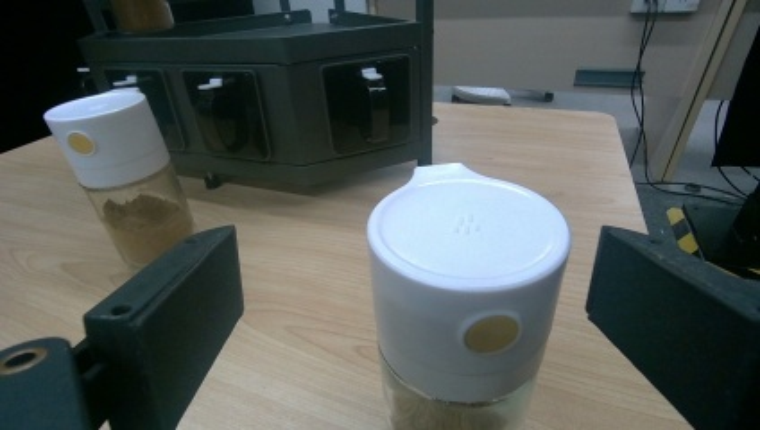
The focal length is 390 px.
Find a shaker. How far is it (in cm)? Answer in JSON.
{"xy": [468, 296], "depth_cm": 8.8}
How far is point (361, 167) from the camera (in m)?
0.353
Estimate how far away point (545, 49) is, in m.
1.551
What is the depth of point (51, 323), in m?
0.244
